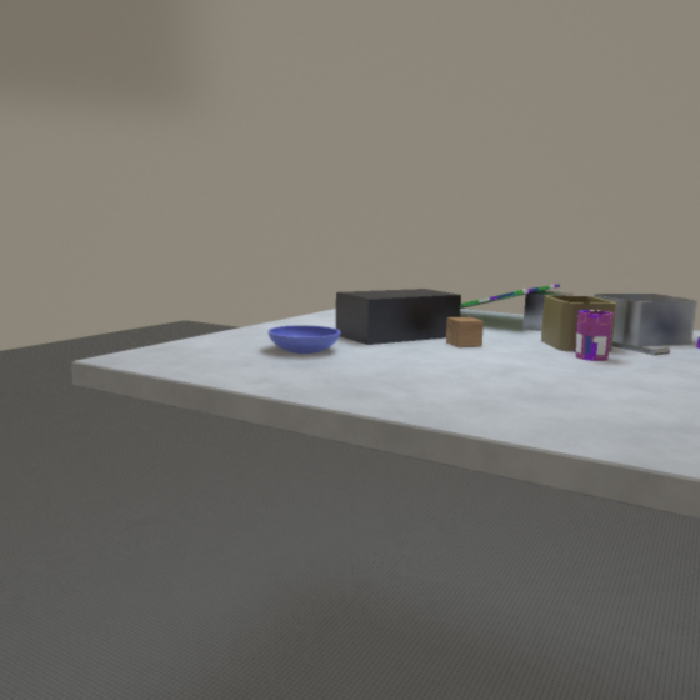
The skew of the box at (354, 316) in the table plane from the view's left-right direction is 31 degrees.
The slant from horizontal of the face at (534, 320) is 90 degrees.
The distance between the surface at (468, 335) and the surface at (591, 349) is 16.3 centimetres.
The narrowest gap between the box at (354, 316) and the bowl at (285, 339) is 4.9 centimetres.
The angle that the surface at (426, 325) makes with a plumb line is 0 degrees.
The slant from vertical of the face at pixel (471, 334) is 0 degrees.
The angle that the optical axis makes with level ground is 11 degrees.
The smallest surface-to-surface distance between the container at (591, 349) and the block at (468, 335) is 12.4 centimetres.
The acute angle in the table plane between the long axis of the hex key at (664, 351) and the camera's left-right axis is 61 degrees.
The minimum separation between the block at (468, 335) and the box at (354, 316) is 3.2 centimetres.
